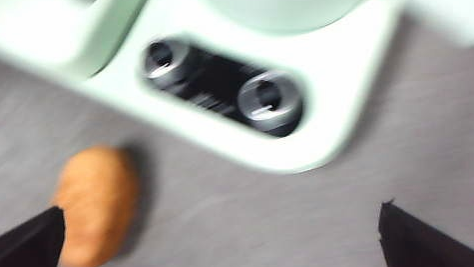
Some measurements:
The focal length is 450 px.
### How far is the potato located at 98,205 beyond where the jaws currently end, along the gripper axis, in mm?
The potato located at 98,205 is 178 millimetres ahead.

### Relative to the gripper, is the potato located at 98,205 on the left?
yes

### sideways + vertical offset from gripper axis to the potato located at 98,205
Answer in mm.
Move 90 millimetres left and 111 millimetres down.

